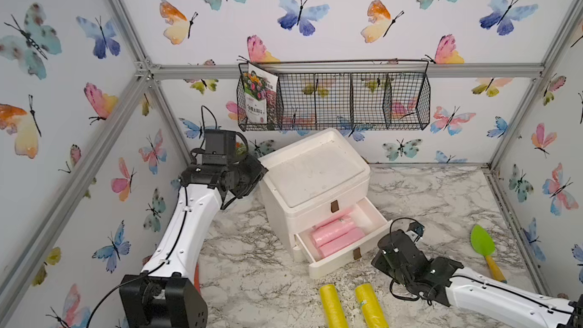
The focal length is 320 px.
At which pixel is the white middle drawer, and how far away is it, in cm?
(327, 244), 88.0 cm
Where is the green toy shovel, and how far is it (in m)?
(481, 241), 1.016 m
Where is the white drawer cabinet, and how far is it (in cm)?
(315, 188), 85.0 cm
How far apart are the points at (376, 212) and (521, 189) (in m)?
0.58
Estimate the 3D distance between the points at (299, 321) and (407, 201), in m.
0.55
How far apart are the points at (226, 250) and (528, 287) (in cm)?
91.9
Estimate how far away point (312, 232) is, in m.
0.89
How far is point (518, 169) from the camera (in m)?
1.13
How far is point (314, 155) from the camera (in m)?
0.94
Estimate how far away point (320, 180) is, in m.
0.86
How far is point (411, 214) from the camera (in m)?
1.09
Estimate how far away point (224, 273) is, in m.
0.95
